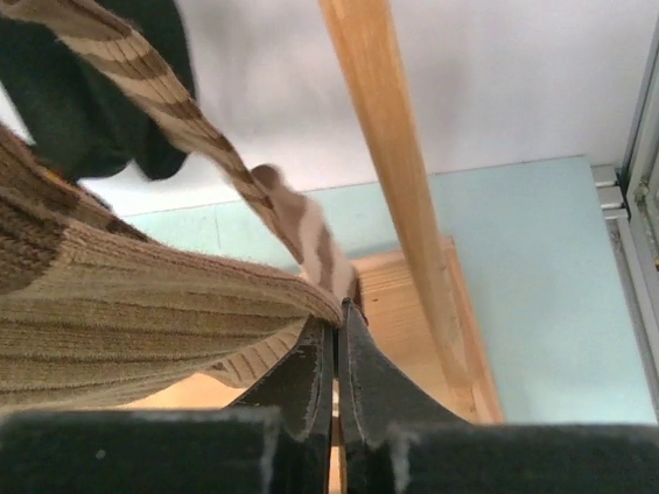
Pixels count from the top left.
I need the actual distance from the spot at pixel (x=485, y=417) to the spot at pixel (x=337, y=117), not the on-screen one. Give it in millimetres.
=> ~320 mm.
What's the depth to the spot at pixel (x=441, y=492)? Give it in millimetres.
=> ~30 mm.
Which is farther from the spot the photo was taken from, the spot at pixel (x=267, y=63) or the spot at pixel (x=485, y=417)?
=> The spot at pixel (x=267, y=63).
